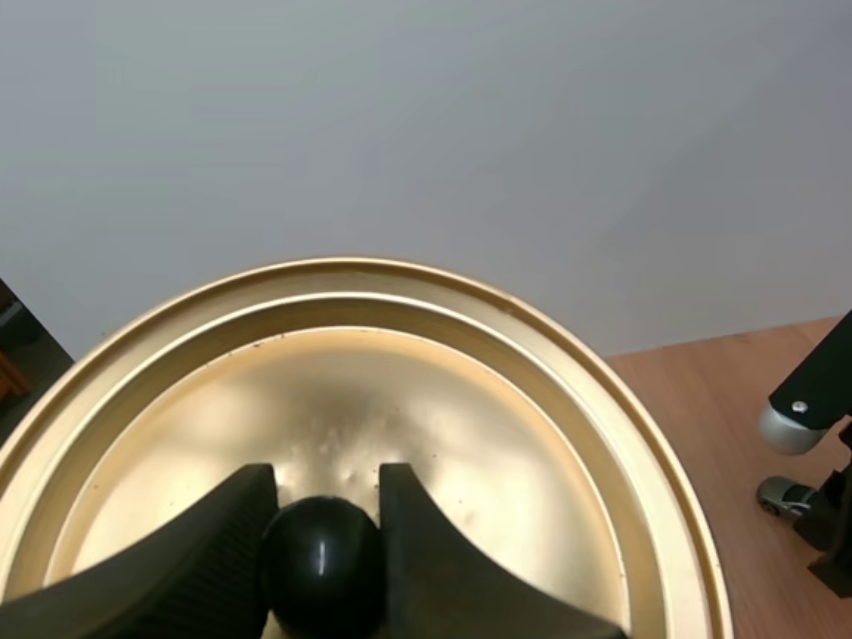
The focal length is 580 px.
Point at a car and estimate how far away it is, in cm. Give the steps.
Pixel: (784, 498)
Endpoints: (777, 515), (790, 480)
Size in the image = √((790 - 777)² + (515 - 480)²) = 37 px
Real size ≈ 2.7 cm
Distance from the camera = focal length × real size / size in the image = 580 × 2.7 / 37 = 42.3 cm
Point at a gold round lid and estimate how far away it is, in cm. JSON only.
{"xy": [328, 369], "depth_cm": 15.9}
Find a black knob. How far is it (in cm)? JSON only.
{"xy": [322, 546], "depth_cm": 10.7}
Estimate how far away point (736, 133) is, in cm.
42.9
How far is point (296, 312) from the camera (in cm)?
16.0
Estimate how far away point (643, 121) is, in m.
0.427
